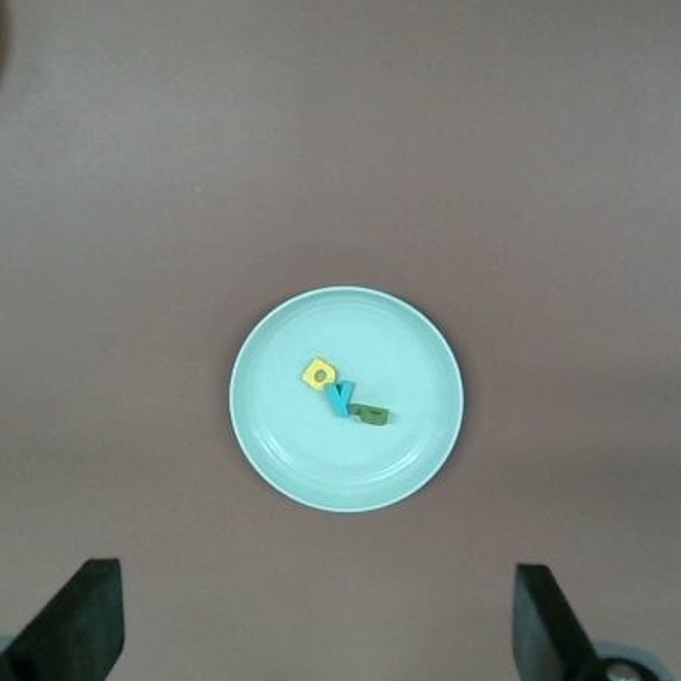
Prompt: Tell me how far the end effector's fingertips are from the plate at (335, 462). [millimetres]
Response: About 441 mm from the plate at (335, 462).

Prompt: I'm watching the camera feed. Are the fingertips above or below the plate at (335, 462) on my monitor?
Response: In the picture, the fingertips are below the plate at (335, 462).

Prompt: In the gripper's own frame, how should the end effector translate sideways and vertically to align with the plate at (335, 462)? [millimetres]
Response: Go 15 mm to the left and 105 mm down.

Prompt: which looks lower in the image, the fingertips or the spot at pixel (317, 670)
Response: In the image, the spot at pixel (317, 670) appears lower than the fingertips.

